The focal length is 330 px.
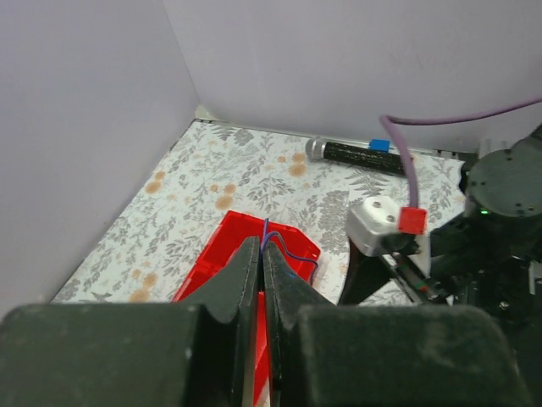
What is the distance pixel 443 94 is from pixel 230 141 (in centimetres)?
49.7

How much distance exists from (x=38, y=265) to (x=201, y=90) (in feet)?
1.977

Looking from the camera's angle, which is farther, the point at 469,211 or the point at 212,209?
the point at 212,209

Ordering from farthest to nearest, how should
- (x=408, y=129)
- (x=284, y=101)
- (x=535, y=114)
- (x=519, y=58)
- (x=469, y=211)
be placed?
(x=284, y=101) → (x=408, y=129) → (x=535, y=114) → (x=519, y=58) → (x=469, y=211)

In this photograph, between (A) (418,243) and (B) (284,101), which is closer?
(A) (418,243)

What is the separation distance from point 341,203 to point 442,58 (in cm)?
32.2

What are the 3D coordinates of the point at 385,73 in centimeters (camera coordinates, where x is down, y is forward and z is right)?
(-26.7, 66.2, 24.4)

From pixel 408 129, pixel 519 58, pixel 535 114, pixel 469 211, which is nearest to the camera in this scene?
pixel 469 211

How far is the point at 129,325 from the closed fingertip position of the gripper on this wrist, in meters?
0.117

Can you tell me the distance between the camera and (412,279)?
276 millimetres

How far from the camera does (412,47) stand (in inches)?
23.73

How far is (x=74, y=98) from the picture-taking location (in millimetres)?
625

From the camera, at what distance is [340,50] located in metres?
0.665

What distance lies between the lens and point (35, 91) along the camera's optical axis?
1.830 ft

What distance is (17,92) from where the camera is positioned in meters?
0.533

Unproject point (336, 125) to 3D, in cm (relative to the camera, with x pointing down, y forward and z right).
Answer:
(-19.9, 81.0, 17.6)

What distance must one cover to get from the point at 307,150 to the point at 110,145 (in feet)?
1.436

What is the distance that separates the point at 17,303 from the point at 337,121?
0.765m

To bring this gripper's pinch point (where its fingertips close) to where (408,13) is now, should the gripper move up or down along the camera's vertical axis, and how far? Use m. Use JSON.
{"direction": "up", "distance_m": 0.349}

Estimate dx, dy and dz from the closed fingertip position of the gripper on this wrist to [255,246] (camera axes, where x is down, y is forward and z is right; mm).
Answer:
(-2, -16, -2)

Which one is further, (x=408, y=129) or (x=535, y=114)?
(x=408, y=129)

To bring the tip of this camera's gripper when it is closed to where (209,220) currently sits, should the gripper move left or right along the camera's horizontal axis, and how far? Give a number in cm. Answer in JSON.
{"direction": "left", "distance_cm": 11.7}

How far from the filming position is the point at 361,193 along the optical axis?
0.687 m

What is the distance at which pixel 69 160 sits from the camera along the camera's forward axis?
25.26 inches

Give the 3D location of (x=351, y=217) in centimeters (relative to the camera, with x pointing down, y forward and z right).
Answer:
(0.9, 27.6, 7.3)

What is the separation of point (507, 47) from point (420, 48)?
0.133 metres

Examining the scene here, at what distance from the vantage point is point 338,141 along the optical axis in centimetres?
81.7
